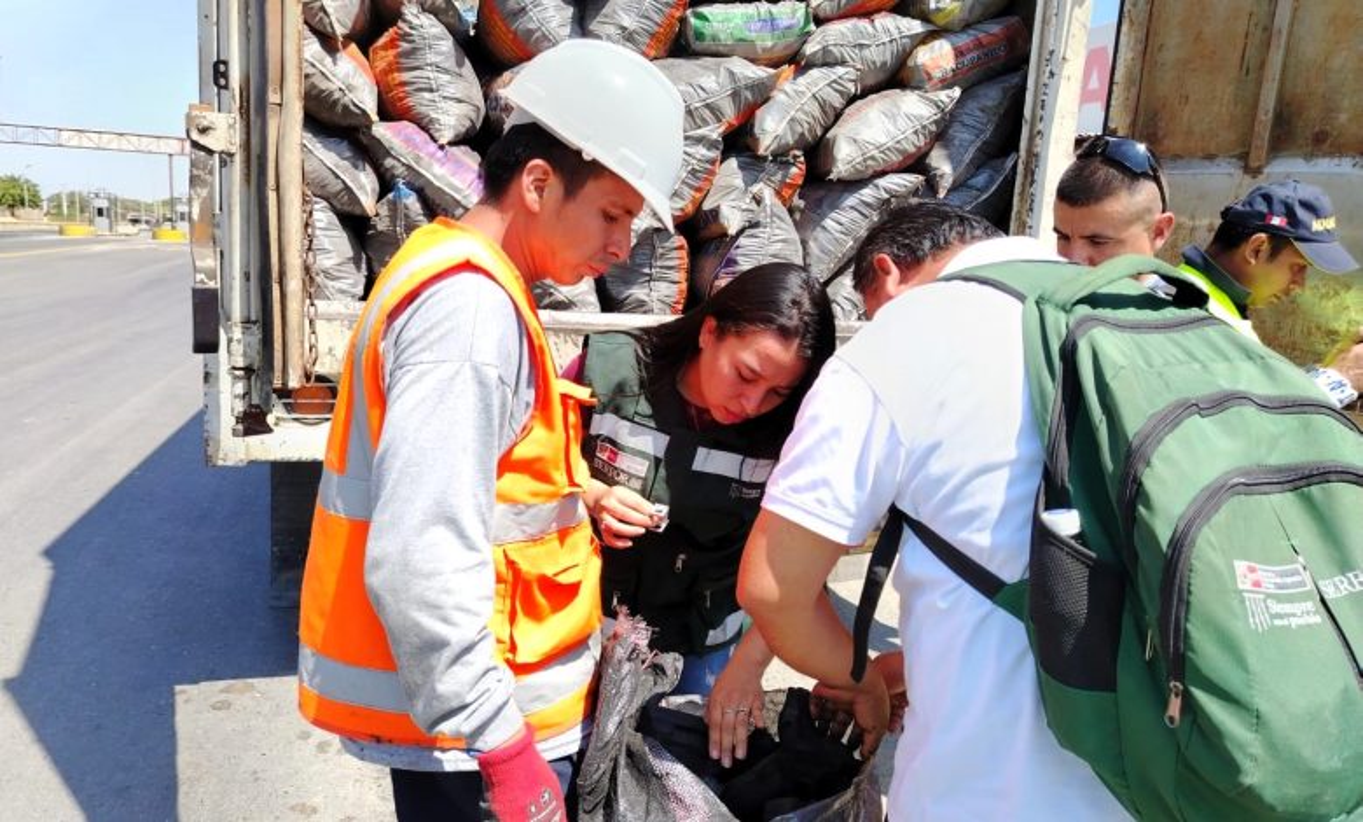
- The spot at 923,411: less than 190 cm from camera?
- yes
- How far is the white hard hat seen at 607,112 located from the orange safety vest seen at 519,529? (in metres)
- 0.513 m
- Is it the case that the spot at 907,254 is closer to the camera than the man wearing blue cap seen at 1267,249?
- yes
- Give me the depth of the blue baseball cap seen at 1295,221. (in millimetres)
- 2357 mm
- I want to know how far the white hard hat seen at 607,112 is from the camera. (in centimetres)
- 160.0 cm
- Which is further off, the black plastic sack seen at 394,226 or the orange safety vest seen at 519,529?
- the black plastic sack
